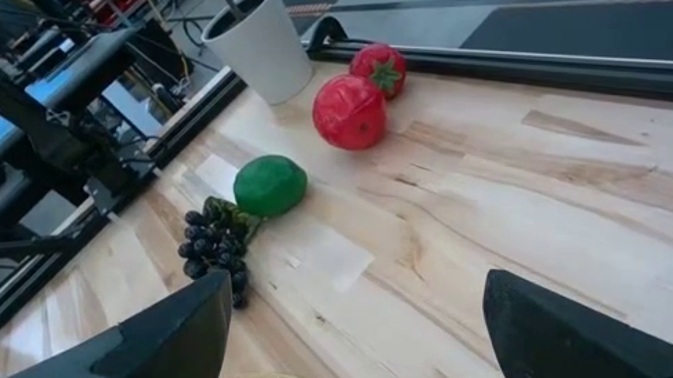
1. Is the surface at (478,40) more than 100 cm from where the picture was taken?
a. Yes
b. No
a
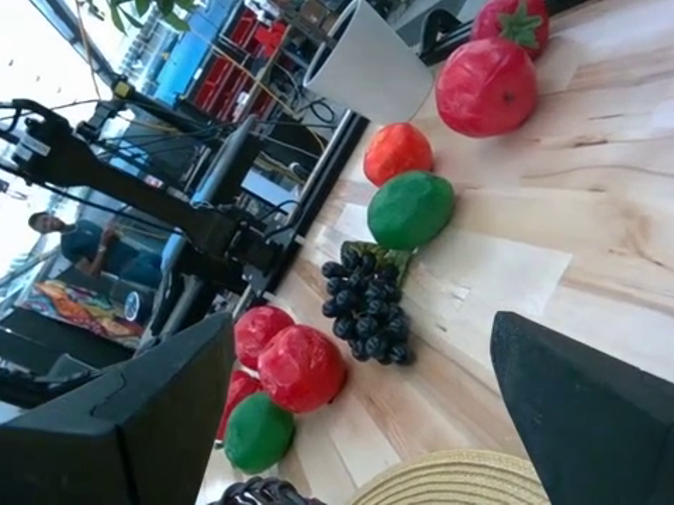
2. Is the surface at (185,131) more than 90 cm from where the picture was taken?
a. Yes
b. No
a
